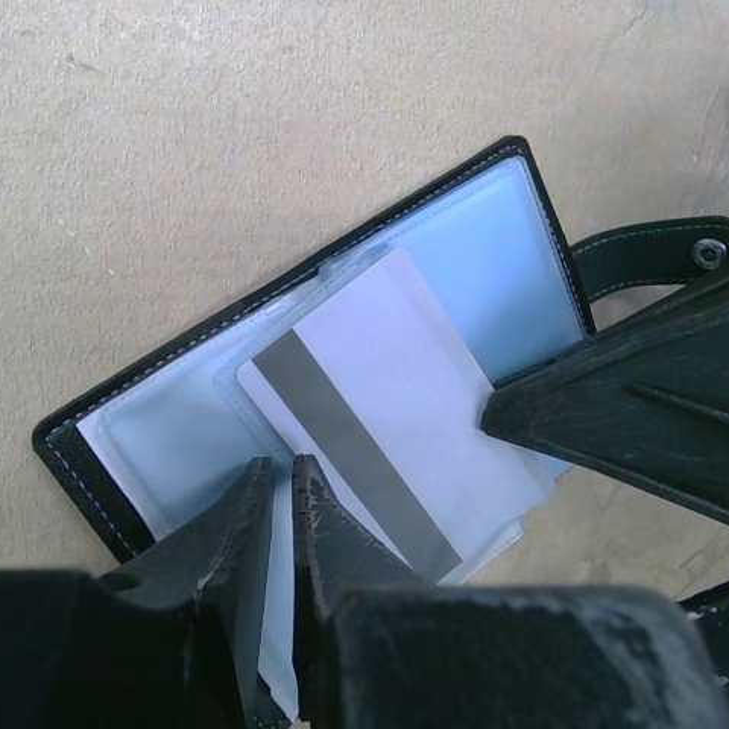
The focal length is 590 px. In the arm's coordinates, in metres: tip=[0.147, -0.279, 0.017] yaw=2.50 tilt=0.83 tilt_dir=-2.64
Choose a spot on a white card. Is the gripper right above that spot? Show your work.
White card: at (381, 381)
Going straight down, the gripper lands at: (267, 460)
Gap right in the picture ≈ 0.029 m
Gap up in the picture ≈ 0.021 m
Picture right, in the arm's axes = (cos(yaw), sin(yaw)) = (cos(2.50), sin(2.50)) = (-0.801, 0.598)
Picture up, in the arm's axes = (-sin(yaw), cos(yaw)) = (-0.598, -0.801)
Move = gap right · picture right + gap up · picture up = 0.029 · (-0.801, 0.598) + 0.021 · (-0.598, -0.801) = (-0.036, 0.001) m
Goal = tip + move = (0.147, -0.279) + (-0.036, 0.001) = (0.111, -0.278) m
Length of the move = √((-0.036)² + 0.001²) = 0.036 m
Lined up (within 0.02 m)? 0.036 ≥ 0.02, so no
